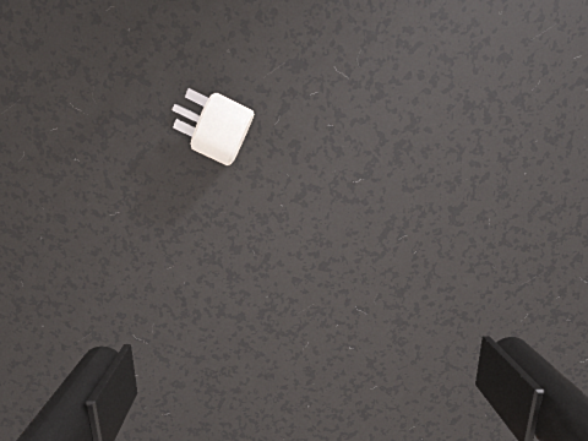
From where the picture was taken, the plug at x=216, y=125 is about 22.2 cm away.
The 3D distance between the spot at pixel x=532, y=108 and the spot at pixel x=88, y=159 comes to 32.5 cm.
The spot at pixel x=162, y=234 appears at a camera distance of 28.2 cm.
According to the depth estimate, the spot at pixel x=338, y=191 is 28.1 cm from the camera.
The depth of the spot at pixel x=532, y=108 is 27.3 cm.
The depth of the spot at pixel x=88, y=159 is 26.4 cm.
